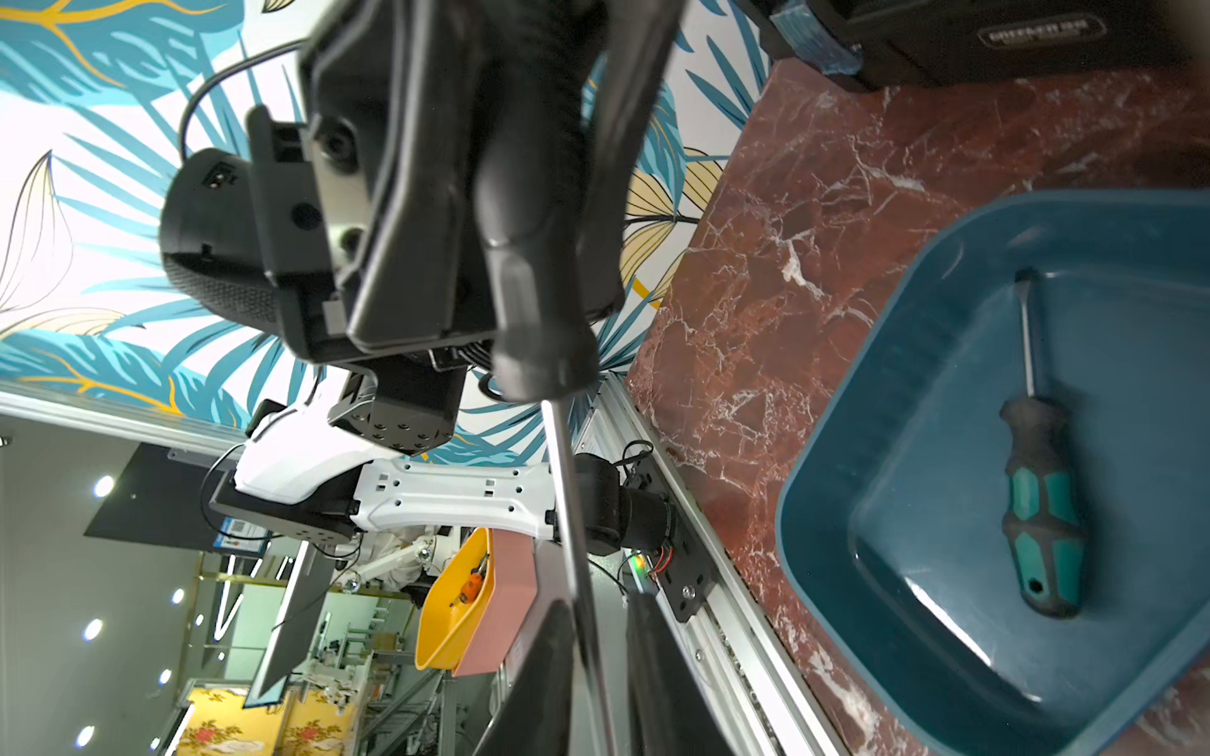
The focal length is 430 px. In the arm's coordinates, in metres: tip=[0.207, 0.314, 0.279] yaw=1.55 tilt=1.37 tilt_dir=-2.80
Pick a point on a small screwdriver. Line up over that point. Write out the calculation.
Small screwdriver: pixel (1043, 528)
Where the gripper would land: (1098, 690)
Gap right in the picture ≈ 0.022 m (measured parallel to the ground, though from here the point appears left of the landing spot)
Gap up in the picture ≈ 0.056 m
Picture right, in the arm's axes = (cos(yaw), sin(yaw)) = (cos(1.55), sin(1.55)) = (0.021, 1.000)
Picture up, in the arm's axes = (-sin(yaw), cos(yaw)) = (-1.000, 0.021)
Move = gap right × picture right + gap up × picture up = 0.022 × (0.021, 1.000) + 0.056 × (-1.000, 0.021) = (-0.056, 0.023) m
Goal = tip + move = (0.207, 0.314) + (-0.056, 0.023) = (0.151, 0.337) m
Length of the move = √((-0.056)² + 0.023²) = 0.061 m
Lined up to begin with (within 0.02 m)? 0.061 ≥ 0.02, so no
